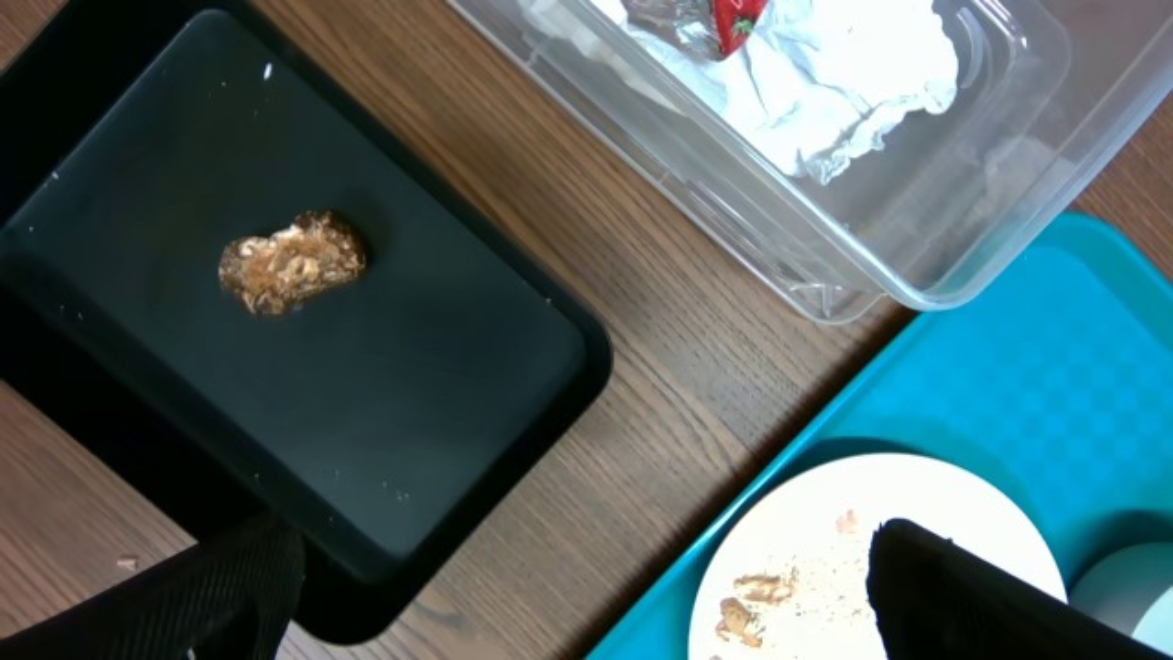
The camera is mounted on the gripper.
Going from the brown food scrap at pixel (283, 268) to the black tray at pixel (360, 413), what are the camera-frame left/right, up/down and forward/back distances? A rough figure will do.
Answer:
Right by 26 millimeters, then down by 70 millimeters, then forward by 24 millimeters
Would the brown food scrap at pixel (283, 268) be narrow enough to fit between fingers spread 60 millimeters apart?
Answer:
Yes
